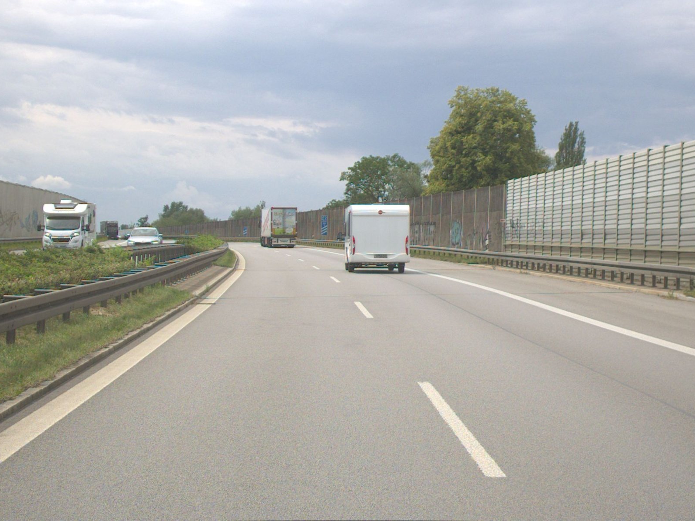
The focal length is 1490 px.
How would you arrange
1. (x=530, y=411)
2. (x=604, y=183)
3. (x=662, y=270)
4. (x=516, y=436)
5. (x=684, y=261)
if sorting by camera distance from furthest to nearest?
(x=604, y=183) > (x=684, y=261) > (x=662, y=270) > (x=530, y=411) > (x=516, y=436)

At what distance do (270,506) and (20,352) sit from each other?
8.00 metres

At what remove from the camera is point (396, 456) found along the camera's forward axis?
1045cm

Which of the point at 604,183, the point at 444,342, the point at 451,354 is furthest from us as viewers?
the point at 604,183

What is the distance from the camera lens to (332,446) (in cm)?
1084

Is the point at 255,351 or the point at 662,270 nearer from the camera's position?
the point at 255,351

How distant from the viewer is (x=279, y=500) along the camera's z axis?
872 cm

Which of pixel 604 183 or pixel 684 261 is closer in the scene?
pixel 684 261

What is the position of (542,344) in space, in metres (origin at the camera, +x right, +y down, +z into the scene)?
(2.78, 1.19, 21.26)

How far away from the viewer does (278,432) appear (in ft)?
38.2

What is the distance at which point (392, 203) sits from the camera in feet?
184

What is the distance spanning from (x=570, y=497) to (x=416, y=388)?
621cm

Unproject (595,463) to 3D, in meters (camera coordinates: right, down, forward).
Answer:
(1.70, 1.38, 10.20)

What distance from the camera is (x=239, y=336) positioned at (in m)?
22.4

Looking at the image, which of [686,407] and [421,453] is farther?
[686,407]

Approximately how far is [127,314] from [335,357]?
18.5 feet

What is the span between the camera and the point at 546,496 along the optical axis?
888 centimetres

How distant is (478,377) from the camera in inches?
641

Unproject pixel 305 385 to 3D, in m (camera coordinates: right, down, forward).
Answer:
(-0.43, 1.27, 15.27)

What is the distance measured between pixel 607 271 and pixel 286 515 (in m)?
42.6

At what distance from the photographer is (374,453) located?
418 inches

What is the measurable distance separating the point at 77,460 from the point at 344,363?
8.19 meters

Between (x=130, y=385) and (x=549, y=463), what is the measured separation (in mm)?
6059
